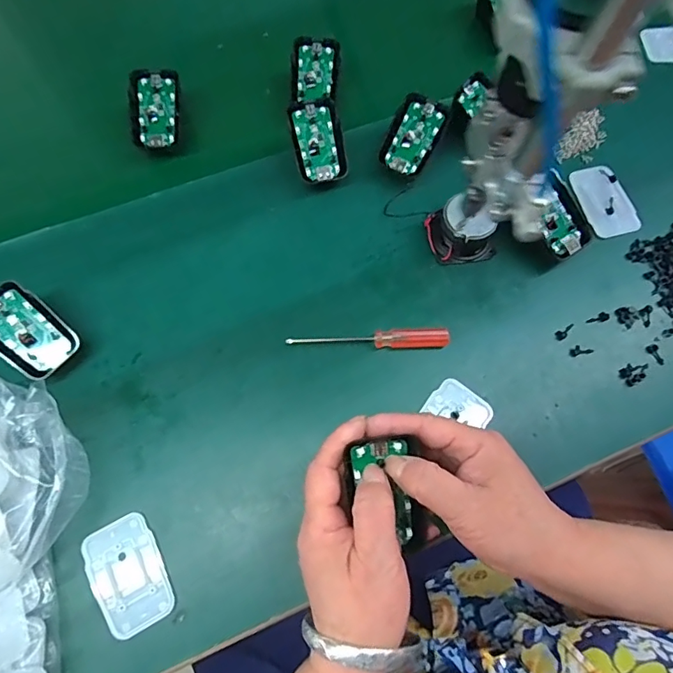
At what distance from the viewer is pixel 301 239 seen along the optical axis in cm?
41.7

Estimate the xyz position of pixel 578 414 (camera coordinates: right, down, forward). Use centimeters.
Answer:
(18.7, 6.0, 37.3)

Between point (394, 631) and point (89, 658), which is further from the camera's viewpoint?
point (89, 658)

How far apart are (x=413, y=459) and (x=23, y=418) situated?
0.241 metres

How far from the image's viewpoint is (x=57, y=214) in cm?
106.3

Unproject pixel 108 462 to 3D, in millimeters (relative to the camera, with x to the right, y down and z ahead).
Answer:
(-166, 91, 350)

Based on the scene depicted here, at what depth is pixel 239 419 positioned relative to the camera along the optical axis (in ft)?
1.191

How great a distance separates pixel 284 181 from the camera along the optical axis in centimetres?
43.4

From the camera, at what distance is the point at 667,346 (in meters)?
0.395

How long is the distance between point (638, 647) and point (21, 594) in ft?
1.169

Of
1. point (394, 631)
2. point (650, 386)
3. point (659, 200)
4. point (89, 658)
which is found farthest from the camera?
point (659, 200)

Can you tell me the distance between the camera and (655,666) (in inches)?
8.91

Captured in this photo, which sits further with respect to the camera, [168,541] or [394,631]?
[168,541]

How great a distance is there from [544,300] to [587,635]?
24.2 centimetres

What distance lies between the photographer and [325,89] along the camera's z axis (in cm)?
45.5

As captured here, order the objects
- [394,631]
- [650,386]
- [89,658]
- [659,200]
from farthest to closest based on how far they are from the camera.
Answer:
[659,200] > [650,386] > [89,658] > [394,631]

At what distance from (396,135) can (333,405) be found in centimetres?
24.3

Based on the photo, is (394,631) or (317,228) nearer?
(394,631)

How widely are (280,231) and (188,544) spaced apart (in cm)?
25.5

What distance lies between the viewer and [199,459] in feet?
1.154

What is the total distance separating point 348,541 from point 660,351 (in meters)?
0.308

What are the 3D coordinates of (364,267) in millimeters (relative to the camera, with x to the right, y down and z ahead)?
(23, -58, 408)

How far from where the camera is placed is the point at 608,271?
1.376 feet
